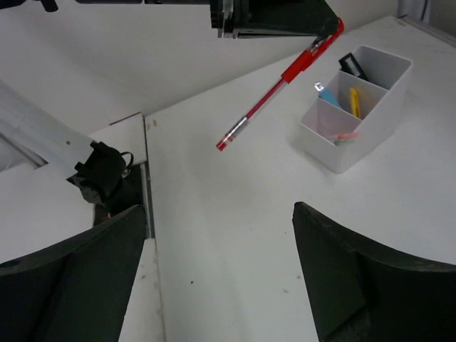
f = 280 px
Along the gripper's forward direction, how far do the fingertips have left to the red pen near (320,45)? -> Around 154mm forward.
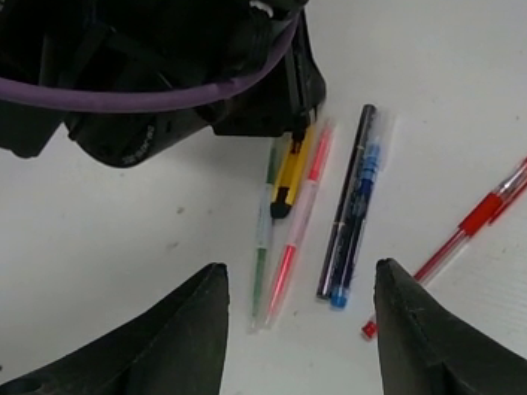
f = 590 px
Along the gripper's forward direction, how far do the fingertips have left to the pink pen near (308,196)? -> Around 175mm forward.
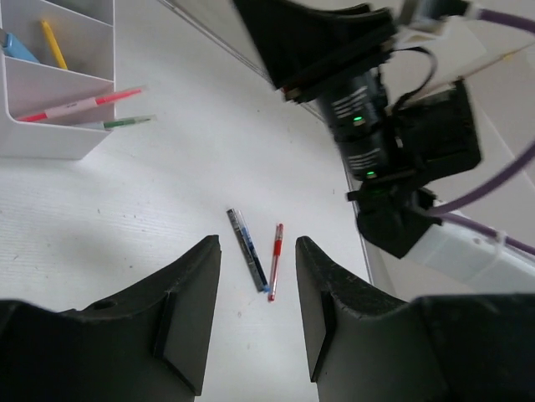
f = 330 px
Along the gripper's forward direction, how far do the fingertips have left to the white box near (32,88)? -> Around 194mm forward.
